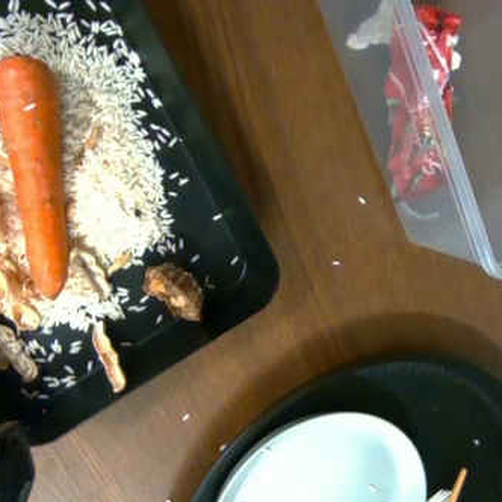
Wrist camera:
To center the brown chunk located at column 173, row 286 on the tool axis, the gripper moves 0.062 metres left and 0.070 metres down.
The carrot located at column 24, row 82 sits 0.249 metres from the camera.
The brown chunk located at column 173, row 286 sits 0.307 metres from the camera.
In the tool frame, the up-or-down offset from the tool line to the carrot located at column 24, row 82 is 0.050 metres up.
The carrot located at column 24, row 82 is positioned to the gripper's left.
